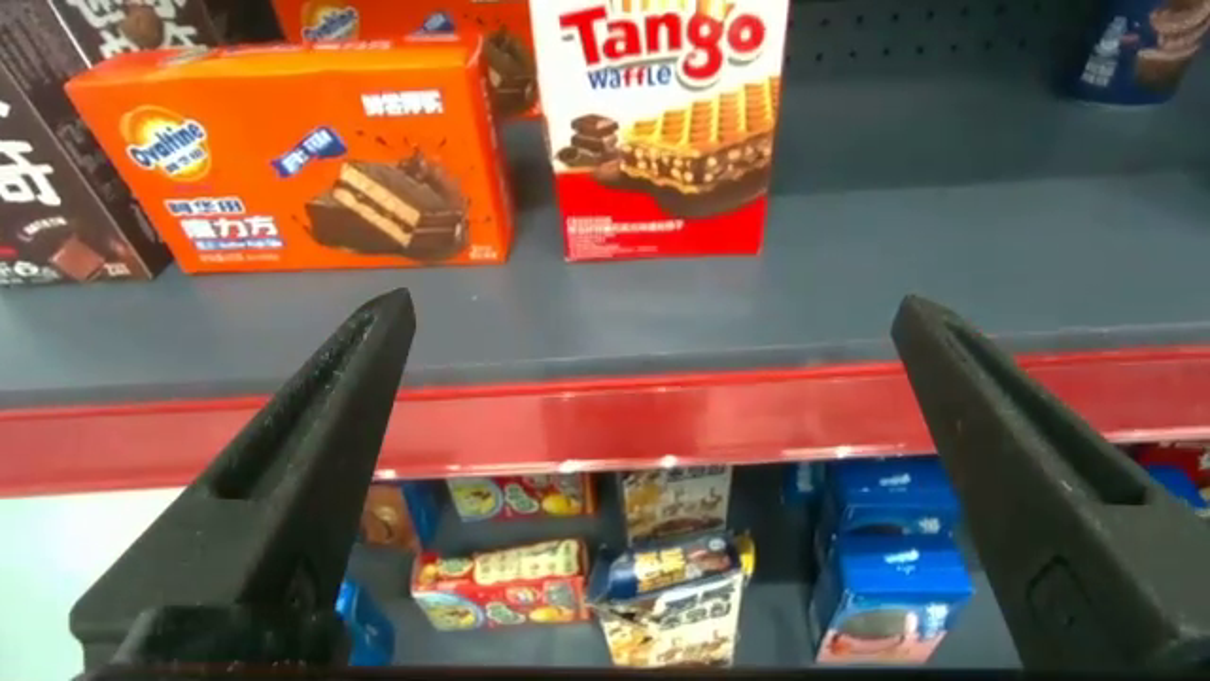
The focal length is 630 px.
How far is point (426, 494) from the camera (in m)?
0.606
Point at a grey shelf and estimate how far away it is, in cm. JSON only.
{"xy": [851, 284], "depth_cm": 28.5}
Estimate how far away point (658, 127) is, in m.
0.260
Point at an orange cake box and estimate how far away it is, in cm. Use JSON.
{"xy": [305, 152], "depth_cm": 26.9}
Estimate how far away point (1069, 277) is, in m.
0.284
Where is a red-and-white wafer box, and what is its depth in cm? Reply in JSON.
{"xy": [662, 123], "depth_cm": 25.9}
